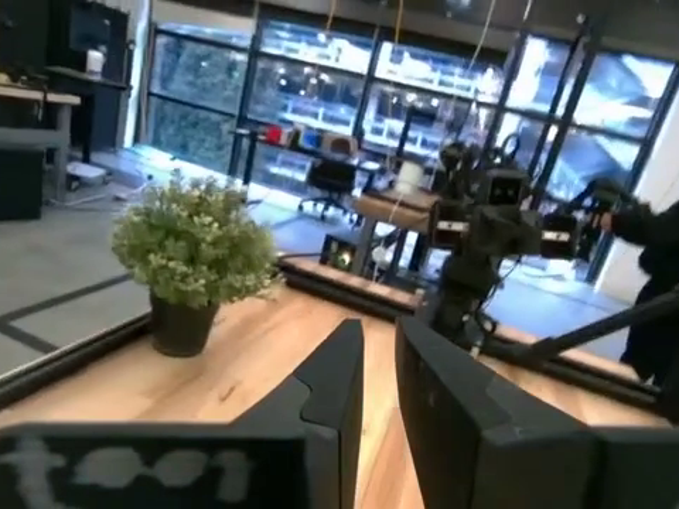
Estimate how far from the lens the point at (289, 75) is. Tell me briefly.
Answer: The point at (289, 75) sits about 4.56 m away.
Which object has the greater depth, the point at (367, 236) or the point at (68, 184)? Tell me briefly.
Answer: The farther one is the point at (68, 184).
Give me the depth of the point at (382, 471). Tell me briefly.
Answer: I'd say 0.45 m.
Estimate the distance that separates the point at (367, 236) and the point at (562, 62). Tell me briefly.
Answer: ~2.87 m
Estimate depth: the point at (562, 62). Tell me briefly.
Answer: It's 3.87 m away.
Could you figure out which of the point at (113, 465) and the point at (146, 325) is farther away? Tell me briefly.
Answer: Farther: the point at (146, 325)
